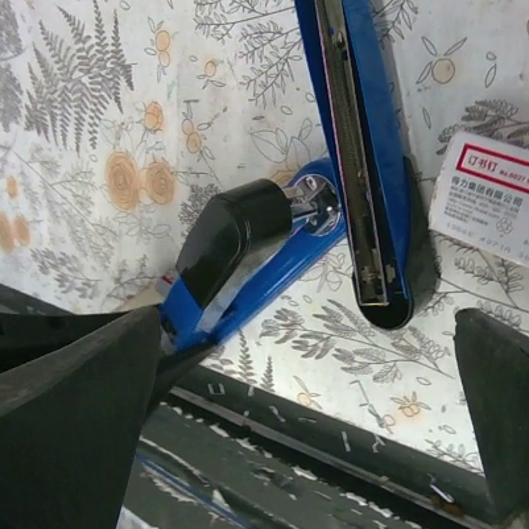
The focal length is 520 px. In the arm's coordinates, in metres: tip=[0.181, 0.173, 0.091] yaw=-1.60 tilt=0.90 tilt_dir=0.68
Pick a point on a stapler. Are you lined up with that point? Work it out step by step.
Stapler: at (259, 234)
Going straight down, the gripper lands at: (442, 262)
Gap right in the image ≈ -0.046 m
Gap up in the image ≈ 0.016 m
Image right, in the arm's axes = (cos(yaw), sin(yaw)) = (cos(-1.60), sin(-1.60)) = (-0.029, -1.000)
Image up, in the arm's axes = (-sin(yaw), cos(yaw)) = (1.000, -0.029)
Move = gap right × image right + gap up × image up = -0.046 × (-0.029, -1.000) + 0.016 × (1.000, -0.029) = (0.017, 0.046) m
New position = tip + move = (0.181, 0.173) + (0.017, 0.046) = (0.198, 0.219) m
Length of the move = √(0.017² + 0.046²) = 0.049 m
Lined up (within 0.02 m)? 0.049 ≥ 0.02, so no
